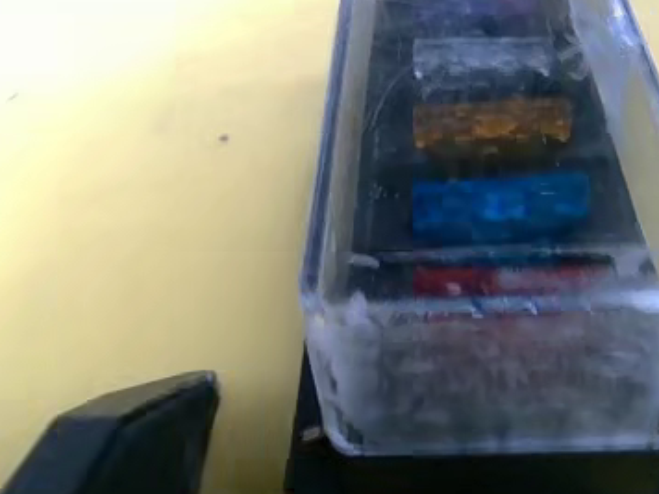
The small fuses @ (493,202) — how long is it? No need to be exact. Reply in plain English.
In real life, the small fuses @ (493,202) is about 19 mm long.
